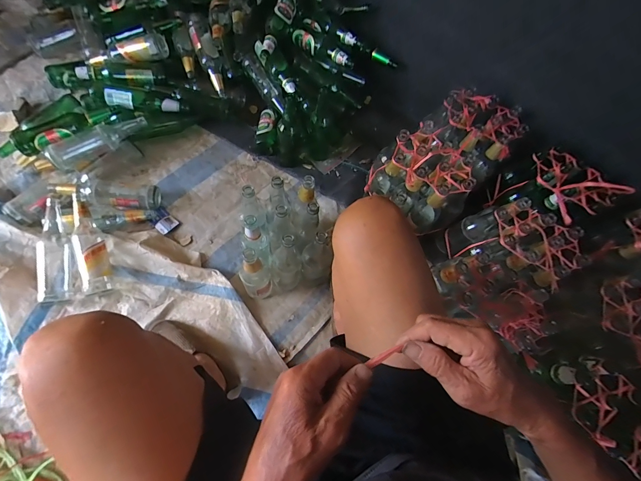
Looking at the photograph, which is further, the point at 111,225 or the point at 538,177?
the point at 111,225

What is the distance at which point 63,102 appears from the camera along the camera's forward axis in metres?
1.063

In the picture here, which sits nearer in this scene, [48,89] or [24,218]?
[24,218]

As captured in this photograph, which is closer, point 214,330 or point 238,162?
point 214,330

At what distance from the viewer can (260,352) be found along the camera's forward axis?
807mm

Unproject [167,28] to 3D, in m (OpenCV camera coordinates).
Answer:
(-0.529, -0.735, 1.091)

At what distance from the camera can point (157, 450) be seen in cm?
31.2

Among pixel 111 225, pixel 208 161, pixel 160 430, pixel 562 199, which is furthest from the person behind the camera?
pixel 208 161

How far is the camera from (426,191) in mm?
870

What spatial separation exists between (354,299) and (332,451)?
0.195 metres

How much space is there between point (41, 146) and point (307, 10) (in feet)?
3.105

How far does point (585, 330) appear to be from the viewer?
2.505 feet

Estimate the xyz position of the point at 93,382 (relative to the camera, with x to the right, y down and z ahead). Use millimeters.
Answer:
(-215, 134, 298)

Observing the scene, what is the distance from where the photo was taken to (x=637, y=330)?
0.663 metres

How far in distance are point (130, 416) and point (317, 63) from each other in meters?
1.120

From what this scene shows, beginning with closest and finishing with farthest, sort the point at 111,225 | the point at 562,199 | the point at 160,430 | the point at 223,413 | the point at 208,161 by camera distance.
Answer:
the point at 160,430, the point at 223,413, the point at 562,199, the point at 111,225, the point at 208,161

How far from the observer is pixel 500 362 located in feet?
0.945

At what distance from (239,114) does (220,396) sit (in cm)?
99.3

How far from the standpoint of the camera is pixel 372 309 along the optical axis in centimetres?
40.0

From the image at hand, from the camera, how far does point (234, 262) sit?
0.900m

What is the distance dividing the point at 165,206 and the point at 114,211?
13.4 cm

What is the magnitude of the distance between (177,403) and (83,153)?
35.63 inches

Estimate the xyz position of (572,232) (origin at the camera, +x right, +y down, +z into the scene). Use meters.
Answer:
(0.594, -0.020, 0.741)
